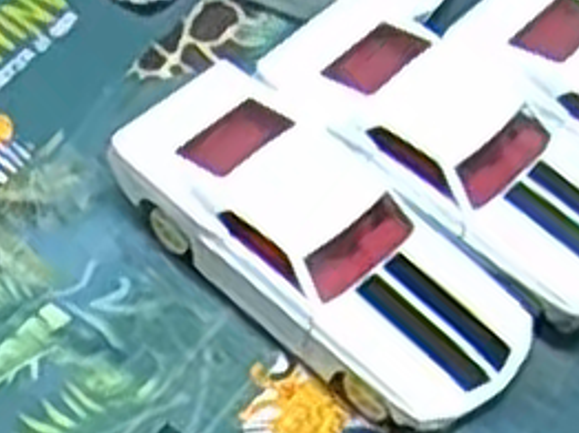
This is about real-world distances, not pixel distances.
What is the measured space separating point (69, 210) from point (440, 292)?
0.12 m

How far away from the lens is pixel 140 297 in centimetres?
42.0

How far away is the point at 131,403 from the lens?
398 millimetres

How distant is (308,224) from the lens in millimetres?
402

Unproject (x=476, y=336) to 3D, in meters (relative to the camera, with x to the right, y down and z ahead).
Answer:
(0.052, 0.033, 0.402)

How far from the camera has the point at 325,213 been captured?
0.41 meters

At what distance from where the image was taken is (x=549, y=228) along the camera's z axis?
42.8cm

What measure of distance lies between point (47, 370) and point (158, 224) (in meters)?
0.06

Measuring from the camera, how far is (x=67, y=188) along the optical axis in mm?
440

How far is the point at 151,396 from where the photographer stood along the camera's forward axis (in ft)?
1.31

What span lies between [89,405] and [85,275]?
0.04 meters

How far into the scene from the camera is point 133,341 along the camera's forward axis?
41.0 centimetres

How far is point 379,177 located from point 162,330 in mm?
76

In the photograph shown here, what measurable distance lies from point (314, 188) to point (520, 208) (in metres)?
0.06

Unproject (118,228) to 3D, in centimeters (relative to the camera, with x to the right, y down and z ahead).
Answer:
(-5.2, 0.4, 43.2)

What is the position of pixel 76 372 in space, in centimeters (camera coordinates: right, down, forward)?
(-6.0, 4.4, 40.2)

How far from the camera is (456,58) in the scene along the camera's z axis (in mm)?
445
